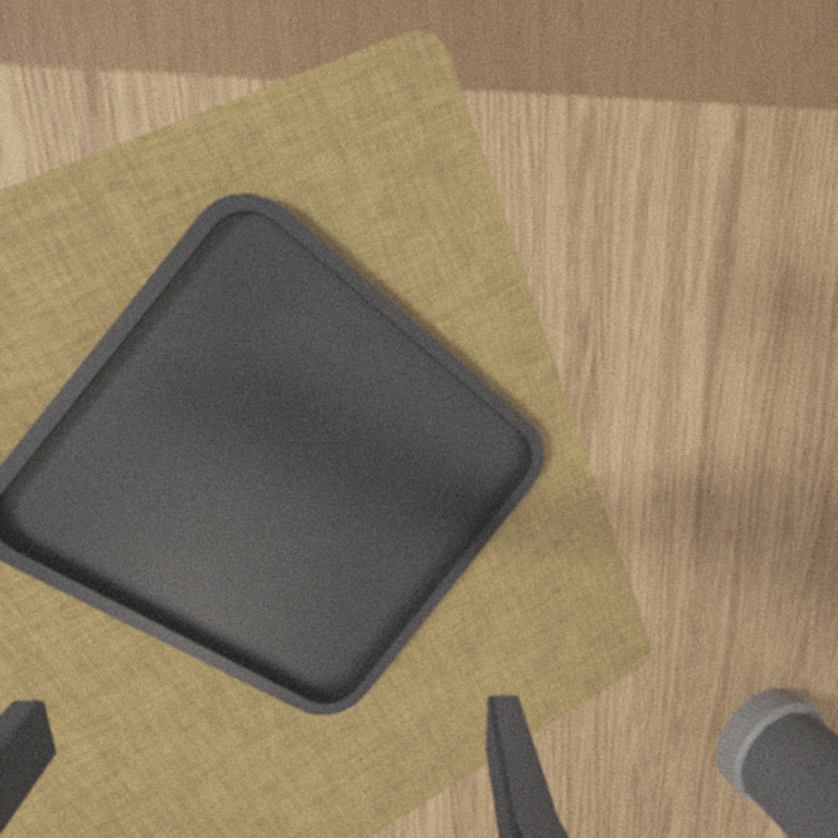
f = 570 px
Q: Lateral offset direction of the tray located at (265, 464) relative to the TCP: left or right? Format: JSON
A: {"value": "left"}
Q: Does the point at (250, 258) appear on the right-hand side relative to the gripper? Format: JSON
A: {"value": false}
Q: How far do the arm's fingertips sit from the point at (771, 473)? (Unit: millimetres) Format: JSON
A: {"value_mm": 390}
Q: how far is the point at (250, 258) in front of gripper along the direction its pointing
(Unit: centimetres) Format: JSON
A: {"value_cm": 18.0}
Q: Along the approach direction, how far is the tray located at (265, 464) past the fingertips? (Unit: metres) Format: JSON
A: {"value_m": 0.173}
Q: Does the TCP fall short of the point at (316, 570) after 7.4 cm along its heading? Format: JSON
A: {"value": true}
